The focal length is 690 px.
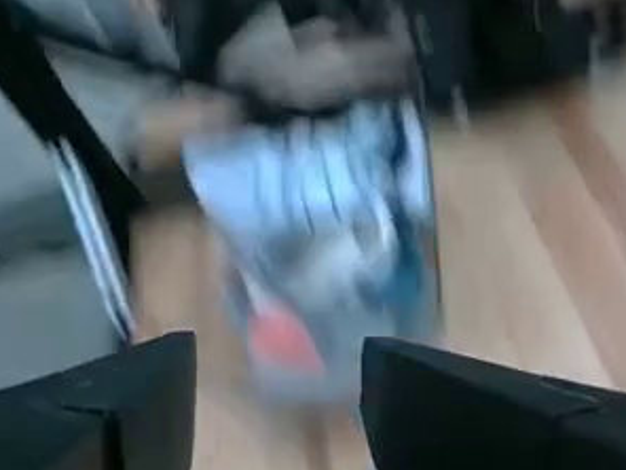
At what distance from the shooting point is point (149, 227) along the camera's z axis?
2.071ft

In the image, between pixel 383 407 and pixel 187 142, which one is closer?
pixel 383 407

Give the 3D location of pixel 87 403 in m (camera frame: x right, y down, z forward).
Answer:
(-0.022, 0.017, 0.065)

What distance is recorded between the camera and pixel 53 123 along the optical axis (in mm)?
537

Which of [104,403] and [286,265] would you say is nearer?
[104,403]

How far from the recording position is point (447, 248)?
1.734ft

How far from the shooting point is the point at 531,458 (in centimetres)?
6.9

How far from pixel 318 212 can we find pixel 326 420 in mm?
142

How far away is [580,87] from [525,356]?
24.5cm

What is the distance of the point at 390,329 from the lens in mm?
468

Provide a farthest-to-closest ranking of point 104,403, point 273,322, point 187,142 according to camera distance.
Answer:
point 187,142 > point 273,322 > point 104,403

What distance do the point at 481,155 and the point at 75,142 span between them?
1.091 feet

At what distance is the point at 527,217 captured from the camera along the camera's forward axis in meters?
0.526

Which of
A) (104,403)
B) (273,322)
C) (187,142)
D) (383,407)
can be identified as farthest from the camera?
(187,142)

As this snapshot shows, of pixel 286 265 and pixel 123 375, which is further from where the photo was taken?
pixel 286 265

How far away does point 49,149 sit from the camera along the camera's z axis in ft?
1.818

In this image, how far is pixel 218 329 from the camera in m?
0.541

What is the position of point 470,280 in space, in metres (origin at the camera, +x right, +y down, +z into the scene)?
(0.109, 0.032, 0.507)

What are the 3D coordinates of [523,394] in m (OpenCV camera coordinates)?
(0.022, 0.017, 0.076)

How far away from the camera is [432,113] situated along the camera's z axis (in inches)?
23.88

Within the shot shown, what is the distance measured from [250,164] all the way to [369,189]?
91 mm

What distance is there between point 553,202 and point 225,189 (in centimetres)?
23.8

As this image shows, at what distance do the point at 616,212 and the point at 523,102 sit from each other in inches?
5.21
